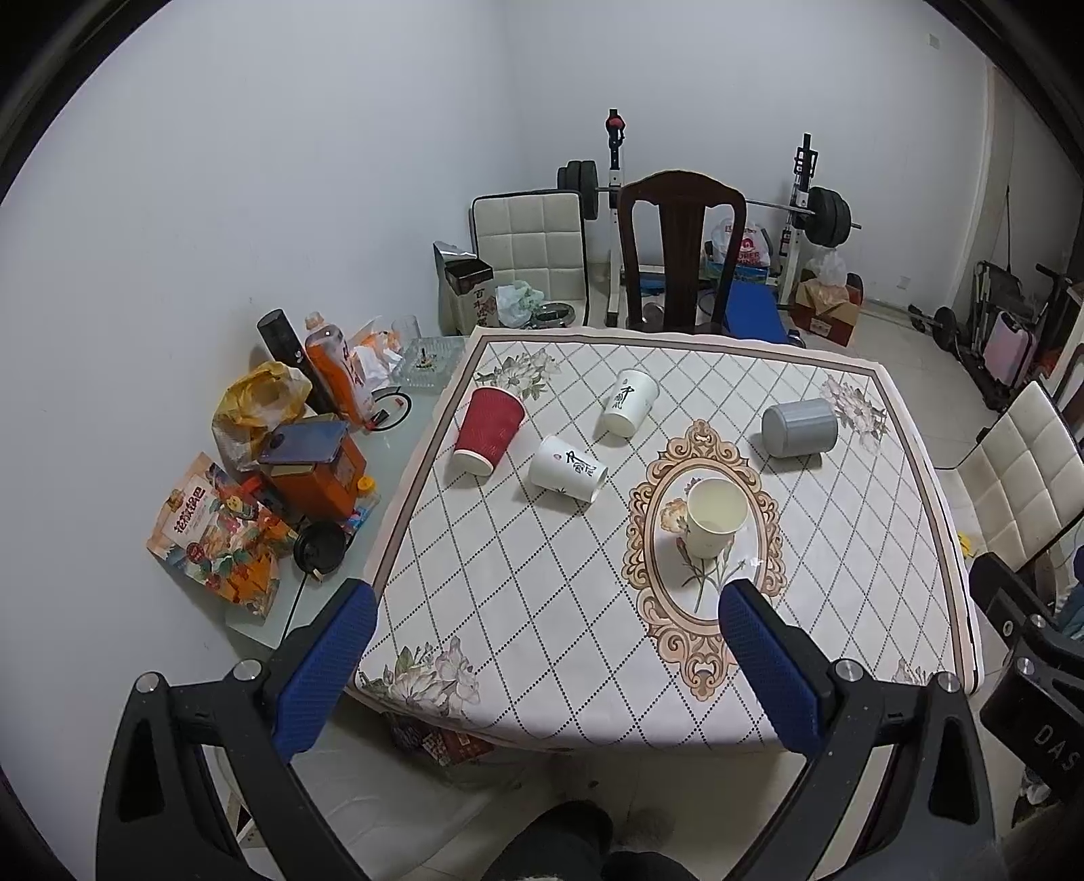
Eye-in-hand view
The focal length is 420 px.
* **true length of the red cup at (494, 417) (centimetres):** 13
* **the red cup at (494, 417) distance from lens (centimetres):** 59
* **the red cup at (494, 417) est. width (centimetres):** 7
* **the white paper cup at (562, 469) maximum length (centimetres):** 9
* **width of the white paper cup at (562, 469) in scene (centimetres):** 6
